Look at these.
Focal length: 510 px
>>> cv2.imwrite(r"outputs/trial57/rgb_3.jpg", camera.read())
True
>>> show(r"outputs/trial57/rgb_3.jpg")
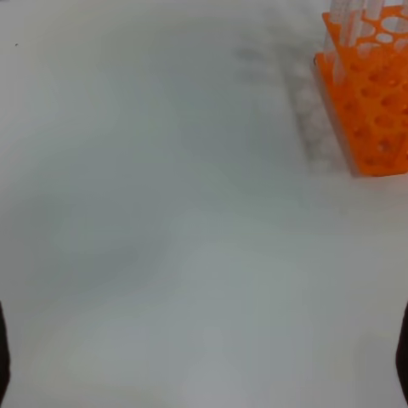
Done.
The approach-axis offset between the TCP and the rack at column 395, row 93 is 31 centimetres.
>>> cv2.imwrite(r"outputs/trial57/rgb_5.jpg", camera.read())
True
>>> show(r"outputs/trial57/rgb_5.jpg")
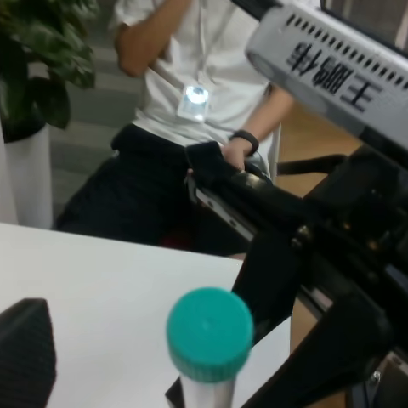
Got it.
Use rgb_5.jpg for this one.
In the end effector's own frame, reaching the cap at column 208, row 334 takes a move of 1 centimetre left, 0 centimetres down and 0 centimetres back.
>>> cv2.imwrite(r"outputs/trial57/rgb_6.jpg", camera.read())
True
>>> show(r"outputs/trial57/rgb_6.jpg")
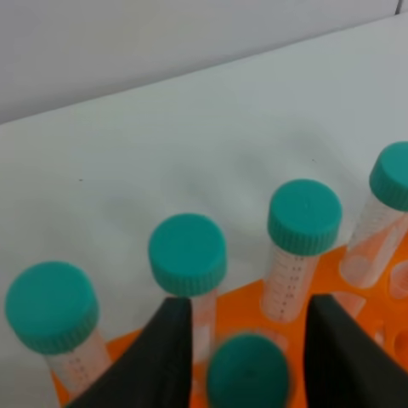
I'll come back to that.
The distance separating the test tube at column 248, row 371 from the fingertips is 2 centimetres.
